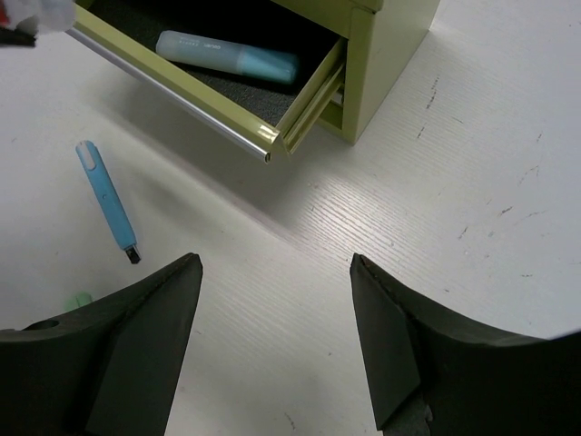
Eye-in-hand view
Point (565, 234) appears at a camera distance of 12.4 inches.
The drawer near (209, 114) appears at a camera distance of 8.8 inches.
The light-blue marker near (227, 54) appears at a camera distance of 10.7 inches.
The blue pen near (107, 200) appears at a camera distance of 14.1 inches.
Point (8, 232) appears at a camera distance of 14.7 inches.
